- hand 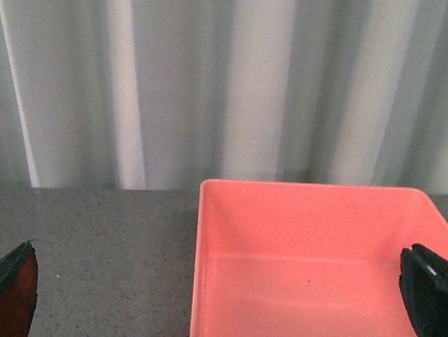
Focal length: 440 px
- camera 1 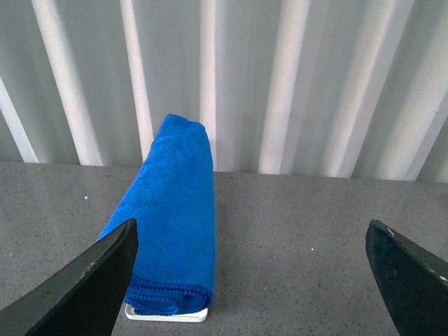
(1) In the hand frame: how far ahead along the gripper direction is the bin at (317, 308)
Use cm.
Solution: Approximately 24.7 cm.
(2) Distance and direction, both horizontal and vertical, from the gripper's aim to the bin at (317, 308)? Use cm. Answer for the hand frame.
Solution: 14.2 cm to the right; 30.2 cm down.
